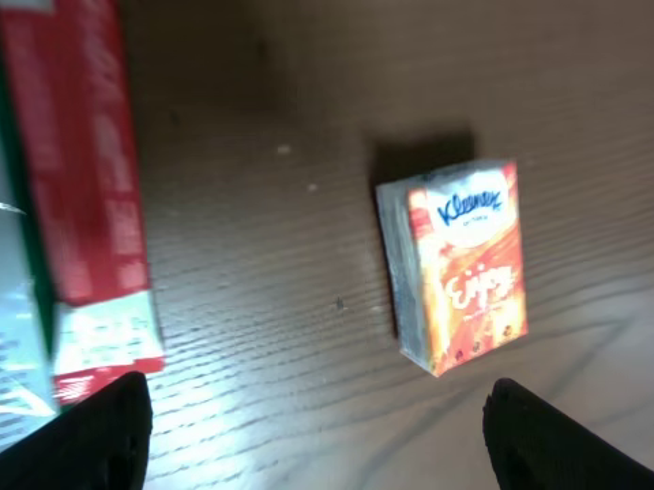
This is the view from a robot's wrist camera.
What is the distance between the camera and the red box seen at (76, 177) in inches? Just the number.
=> 5.0
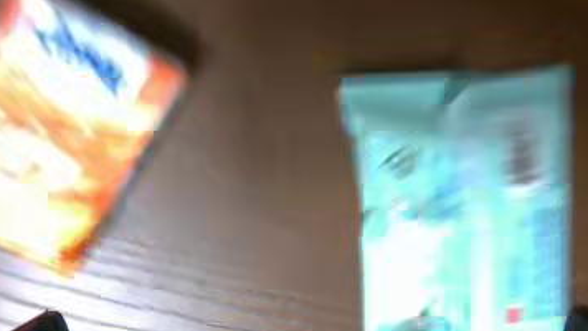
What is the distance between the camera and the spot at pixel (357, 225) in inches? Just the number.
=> 7.7
